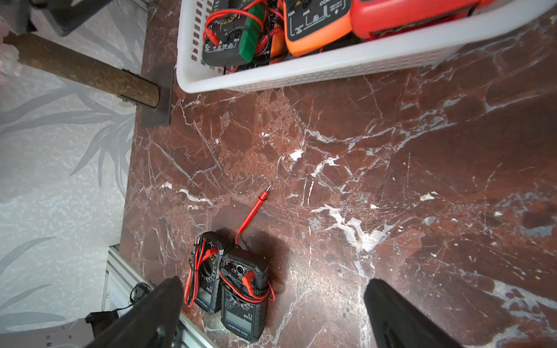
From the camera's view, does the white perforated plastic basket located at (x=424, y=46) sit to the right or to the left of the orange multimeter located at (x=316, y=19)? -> right
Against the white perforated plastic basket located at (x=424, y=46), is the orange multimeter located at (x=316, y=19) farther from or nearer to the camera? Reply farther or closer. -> farther
